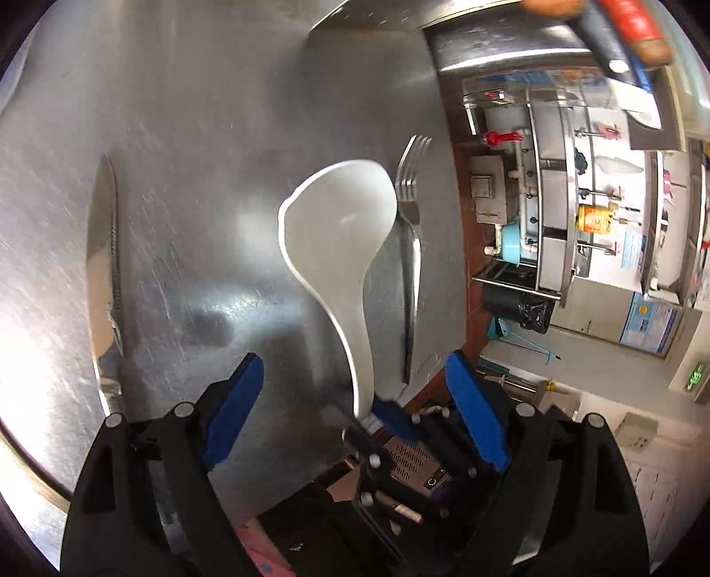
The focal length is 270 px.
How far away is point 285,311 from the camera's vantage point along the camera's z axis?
0.17m

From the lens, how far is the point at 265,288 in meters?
0.15

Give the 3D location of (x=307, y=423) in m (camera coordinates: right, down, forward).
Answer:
(-0.038, 0.107, 0.192)

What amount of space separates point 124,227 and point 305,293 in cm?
11.7

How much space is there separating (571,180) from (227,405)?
1.78 metres

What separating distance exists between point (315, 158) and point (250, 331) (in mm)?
113

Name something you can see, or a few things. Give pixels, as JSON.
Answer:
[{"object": "knife", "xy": [105, 284]}, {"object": "white spoon", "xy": [336, 230]}]

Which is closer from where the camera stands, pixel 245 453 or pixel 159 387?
pixel 159 387

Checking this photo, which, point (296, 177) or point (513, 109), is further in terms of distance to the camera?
point (513, 109)

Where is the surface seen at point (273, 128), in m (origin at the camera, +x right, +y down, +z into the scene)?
(-0.047, -0.090, 0.133)

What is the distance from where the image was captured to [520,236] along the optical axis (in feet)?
5.76

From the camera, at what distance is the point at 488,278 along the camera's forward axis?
1939mm

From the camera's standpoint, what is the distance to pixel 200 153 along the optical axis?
0.368ft

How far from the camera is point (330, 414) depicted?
0.674ft

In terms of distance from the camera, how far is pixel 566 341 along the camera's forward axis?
2.18 meters

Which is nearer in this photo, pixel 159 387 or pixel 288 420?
pixel 159 387

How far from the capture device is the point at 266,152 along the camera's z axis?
135mm

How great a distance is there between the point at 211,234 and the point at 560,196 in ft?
5.84
